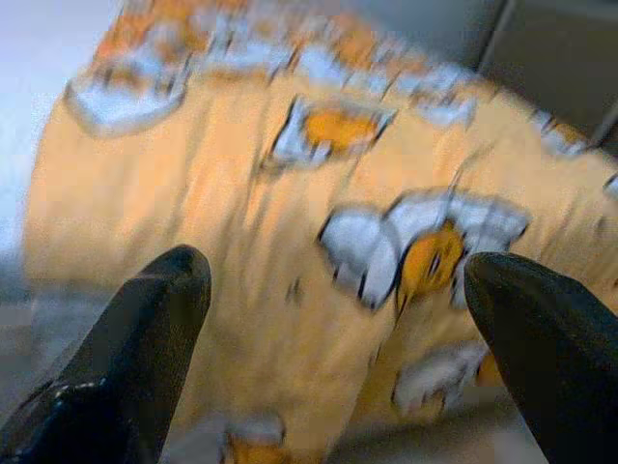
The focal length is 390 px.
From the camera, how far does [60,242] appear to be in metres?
0.35

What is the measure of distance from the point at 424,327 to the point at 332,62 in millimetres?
574

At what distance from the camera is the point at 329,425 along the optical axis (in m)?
0.50

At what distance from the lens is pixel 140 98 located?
1.677ft

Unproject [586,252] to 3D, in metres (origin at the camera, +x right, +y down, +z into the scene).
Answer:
(0.408, 0.036, 0.572)

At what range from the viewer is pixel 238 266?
0.39m

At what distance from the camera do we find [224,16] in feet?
3.10

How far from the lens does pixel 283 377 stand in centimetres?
45.7

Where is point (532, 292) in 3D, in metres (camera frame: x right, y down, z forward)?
(0.043, 0.012, 0.075)

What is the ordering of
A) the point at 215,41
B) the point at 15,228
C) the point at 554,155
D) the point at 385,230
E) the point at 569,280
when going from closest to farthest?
the point at 569,280 → the point at 15,228 → the point at 385,230 → the point at 554,155 → the point at 215,41

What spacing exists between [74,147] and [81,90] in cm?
13.9

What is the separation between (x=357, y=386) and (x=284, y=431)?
114 mm

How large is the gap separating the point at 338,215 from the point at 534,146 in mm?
423

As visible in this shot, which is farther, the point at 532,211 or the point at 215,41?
the point at 215,41

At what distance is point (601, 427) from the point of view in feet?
0.20

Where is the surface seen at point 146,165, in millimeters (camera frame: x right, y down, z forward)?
(-171, -66, 411)

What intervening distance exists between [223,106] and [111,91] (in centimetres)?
14.9

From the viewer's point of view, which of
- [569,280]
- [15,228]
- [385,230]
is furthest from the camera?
[385,230]

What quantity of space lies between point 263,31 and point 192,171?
0.64 meters

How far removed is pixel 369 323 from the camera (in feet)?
1.47

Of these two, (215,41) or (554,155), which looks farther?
(215,41)

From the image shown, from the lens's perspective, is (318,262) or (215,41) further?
(215,41)

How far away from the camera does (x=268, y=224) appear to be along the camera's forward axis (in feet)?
1.31
